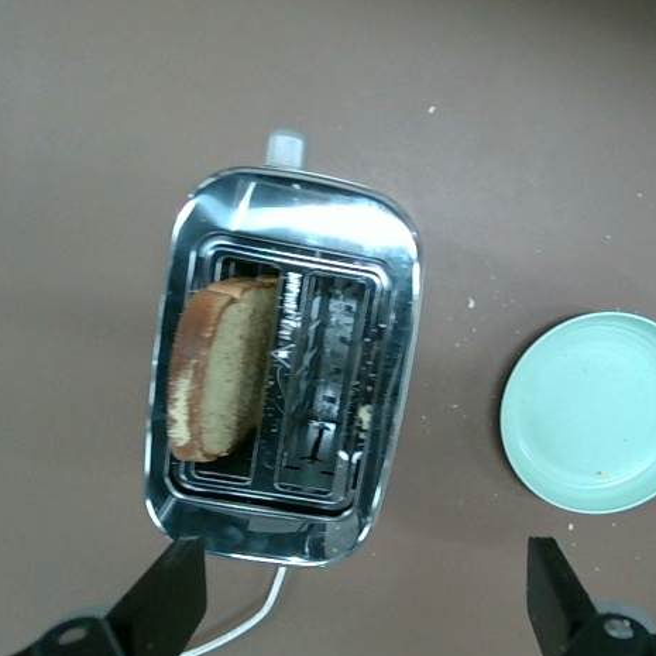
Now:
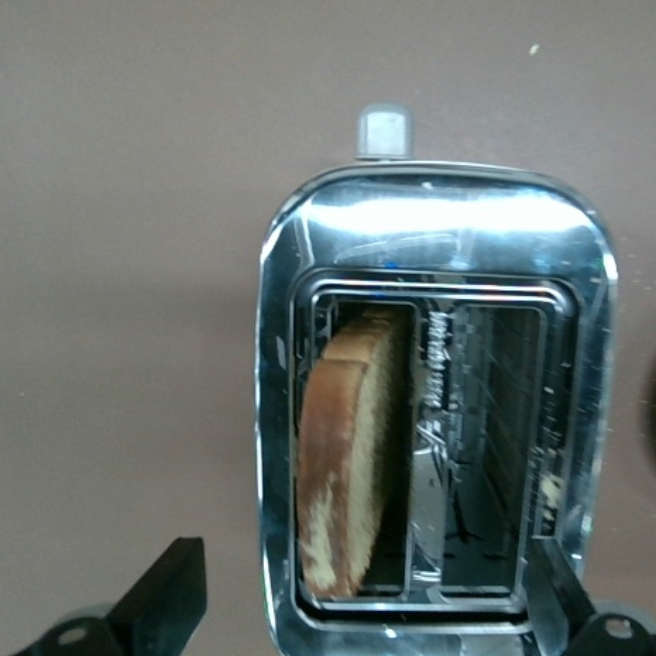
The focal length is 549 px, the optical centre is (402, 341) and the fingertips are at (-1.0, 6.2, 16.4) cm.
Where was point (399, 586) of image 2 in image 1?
[248, 476]
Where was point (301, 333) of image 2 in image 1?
[198, 275]
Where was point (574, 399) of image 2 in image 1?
[384, 349]
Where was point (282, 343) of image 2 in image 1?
[184, 280]
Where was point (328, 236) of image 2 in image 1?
[225, 210]
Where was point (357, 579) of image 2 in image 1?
[210, 450]
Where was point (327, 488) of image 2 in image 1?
[189, 367]
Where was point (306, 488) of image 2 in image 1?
[176, 368]
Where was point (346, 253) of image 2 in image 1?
[236, 223]
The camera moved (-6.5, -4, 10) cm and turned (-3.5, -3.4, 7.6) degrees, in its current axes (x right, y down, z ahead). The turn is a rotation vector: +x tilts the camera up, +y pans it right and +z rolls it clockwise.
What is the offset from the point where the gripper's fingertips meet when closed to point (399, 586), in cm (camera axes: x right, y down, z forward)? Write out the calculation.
In image 1: (248, 476)
Lens distortion: small
Corrected for the turn = (248, 476) rotated by (3.5, 3.4, -7.6) degrees = (301, 456)
Shift in y = 456 - 586 = -130 px
Pixels from centre = 456 - 341 = 115 px
Depth = (focal length * move down - pixels from centre * move ahead) / shift = (549 * (-4) - 115 * 10) / (-130) = (-2196 - 1150) / (-130) = -3346 / (-130) = 25.7 cm
Right of the camera = (x - centre x) * depth / focal length = (399 - 402) * 25.7 / 549 = -0.1 cm
Down from the camera = (y - centre y) * depth / focal length = (586 - 341) * 25.7 / 549 = 11.5 cm
From the fingertips = (right, down, depth) - fingertips = (-0.1, 11.5, 25.7) - (-1.0, 6.2, 16.4) = (0.9, 5.3, 9.3) cm
Would the fingertips close on that exact spot? no
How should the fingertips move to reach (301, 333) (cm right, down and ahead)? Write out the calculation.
In image 1: (198, 275)
Lens distortion: small
Corrected for the turn = (198, 275) rotated by (3.5, 3.4, -7.6) degrees = (224, 268)
Shift in x = 224 - 301 = -77 px
Pixels from centre = 224 - 402 = -178 px
Depth = (focal length * move right - pixels from centre * move ahead) / shift = (549 * (-6.5) - (-178) * 10) / (-77) = (-3568.5 - (-1780)) / (-77) = -1788.5 / (-77) = 23.2 cm
Right of the camera = (x - centre x) * depth / focal length = (301 - 402) * 23.2 / 549 = -4.3 cm
Down from the camera = (y - centre y) * depth / focal length = (333 - 341) * 23.2 / 549 = -0.3 cm
From the fingertips = (right, down, depth) - fingertips = (-4.3, -0.3, 23.2) - (-1.0, 6.2, 16.4) = (-3.3, -6.5, 6.8) cm
Would the fingertips close on that exact spot? no
